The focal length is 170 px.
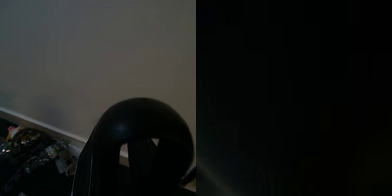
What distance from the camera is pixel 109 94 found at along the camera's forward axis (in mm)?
394

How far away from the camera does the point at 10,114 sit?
639mm

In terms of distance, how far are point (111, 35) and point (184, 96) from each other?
0.619 feet

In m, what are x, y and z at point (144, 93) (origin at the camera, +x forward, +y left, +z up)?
(0.356, -0.101, 0.009)

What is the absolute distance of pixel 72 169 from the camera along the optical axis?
535 millimetres

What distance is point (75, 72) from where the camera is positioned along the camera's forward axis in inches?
15.24

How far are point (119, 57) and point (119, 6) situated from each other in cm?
9.2

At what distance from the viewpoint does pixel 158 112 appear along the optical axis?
3.50 inches

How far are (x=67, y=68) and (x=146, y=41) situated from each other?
0.19m

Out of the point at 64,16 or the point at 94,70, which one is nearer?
the point at 64,16

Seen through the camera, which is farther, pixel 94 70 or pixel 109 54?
pixel 94 70

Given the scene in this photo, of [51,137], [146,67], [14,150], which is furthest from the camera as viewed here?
[51,137]

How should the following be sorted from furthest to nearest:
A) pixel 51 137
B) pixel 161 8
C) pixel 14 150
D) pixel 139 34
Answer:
pixel 51 137 > pixel 14 150 > pixel 139 34 > pixel 161 8

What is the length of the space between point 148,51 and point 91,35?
109 millimetres

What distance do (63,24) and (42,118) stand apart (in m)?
0.37

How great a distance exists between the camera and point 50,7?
0.30 meters

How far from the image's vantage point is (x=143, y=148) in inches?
3.55

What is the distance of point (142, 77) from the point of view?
0.33m

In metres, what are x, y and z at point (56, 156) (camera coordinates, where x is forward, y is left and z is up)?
(0.566, 0.142, -0.201)

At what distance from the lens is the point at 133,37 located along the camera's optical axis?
0.941 feet

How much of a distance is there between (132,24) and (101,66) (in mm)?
108

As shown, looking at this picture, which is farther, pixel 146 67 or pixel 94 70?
pixel 94 70

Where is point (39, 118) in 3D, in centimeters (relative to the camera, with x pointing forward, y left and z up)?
(59.4, 21.2, -7.6)
